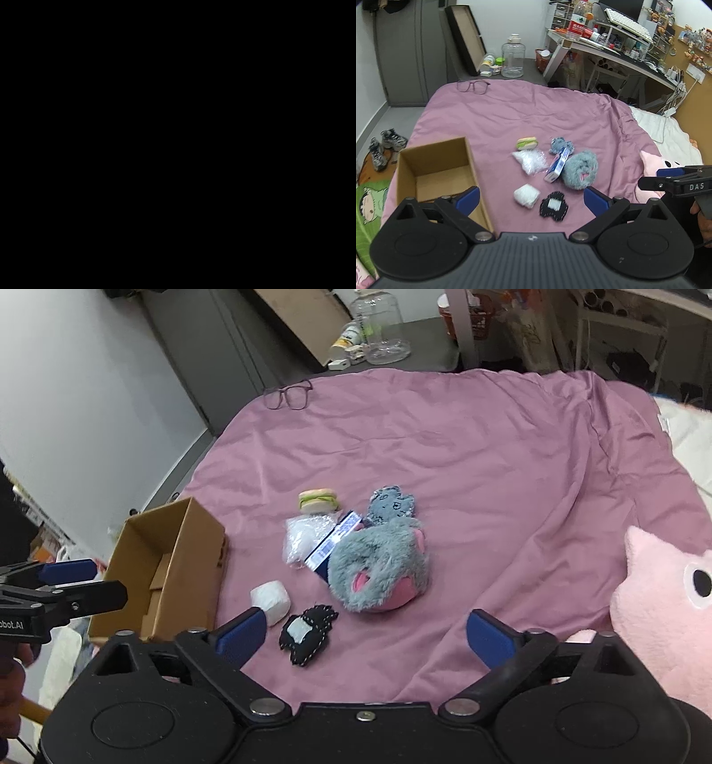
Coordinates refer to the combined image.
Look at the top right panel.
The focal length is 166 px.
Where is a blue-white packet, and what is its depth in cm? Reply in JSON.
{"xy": [557, 165], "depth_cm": 35.0}
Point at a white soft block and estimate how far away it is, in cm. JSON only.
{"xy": [526, 196], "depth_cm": 32.7}
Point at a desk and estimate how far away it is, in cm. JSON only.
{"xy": [630, 62], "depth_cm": 65.2}
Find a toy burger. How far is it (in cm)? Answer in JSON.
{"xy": [527, 143], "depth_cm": 41.1}
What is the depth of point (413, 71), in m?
0.97
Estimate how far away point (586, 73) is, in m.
1.00
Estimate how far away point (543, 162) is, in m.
0.40
